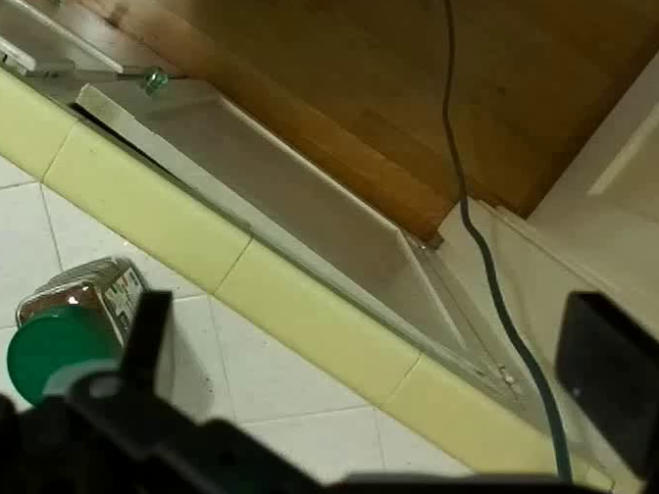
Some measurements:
Query: Between the spot at pixel (551, 99) and the spot at pixel (209, 100), which is at greater depth?
Result: spot at pixel (551, 99)
Query: The spot at pixel (551, 99) from the spot at pixel (523, 159), distance, in meters?
Result: 0.12
Query: Pick the nearer of the spot at pixel (202, 415) and the spot at pixel (372, 95).
Result: spot at pixel (202, 415)
Query: If I'm looking through this camera, how far away is the spot at pixel (114, 7), in meters?
Result: 1.30
